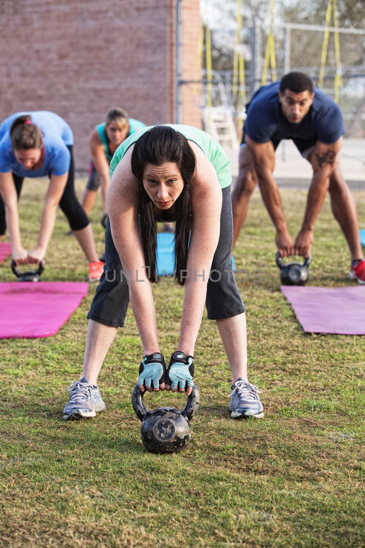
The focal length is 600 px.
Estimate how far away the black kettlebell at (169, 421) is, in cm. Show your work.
Endpoints: (194, 384), (148, 451)
True size ≈ 34.1 cm
Size in the image = √((194 - 148)² + (451 - 384)²) = 81 px
Depth = focal length · true size / size in the image = 600 · 34.1 / 81 = 252.6 cm
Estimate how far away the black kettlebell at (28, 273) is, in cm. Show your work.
Endpoints: (10, 267), (44, 268)
True size ≈ 31.0 cm
Size in the image = √((44 - 10)² + (268 - 267)²) = 34 px
Depth = focal length · true size / size in the image = 600 · 31.0 / 34 = 547.1 cm
